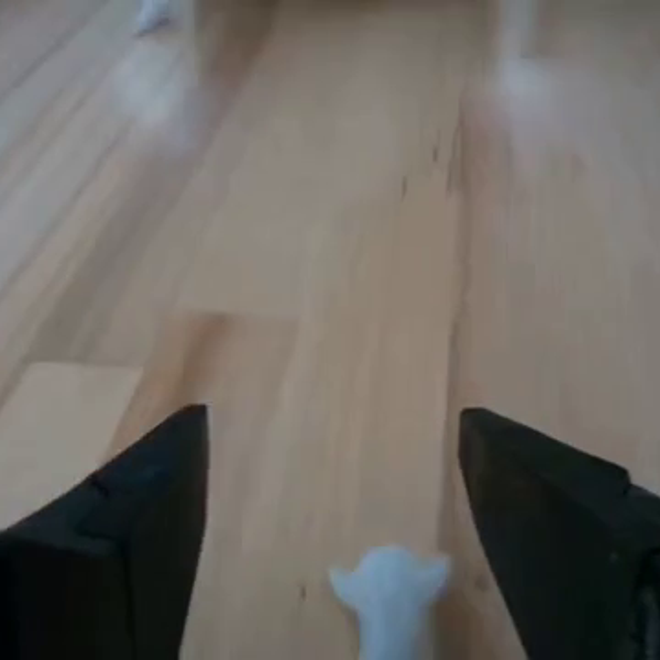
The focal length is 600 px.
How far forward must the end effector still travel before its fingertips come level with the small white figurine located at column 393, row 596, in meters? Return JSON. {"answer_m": 0.005}
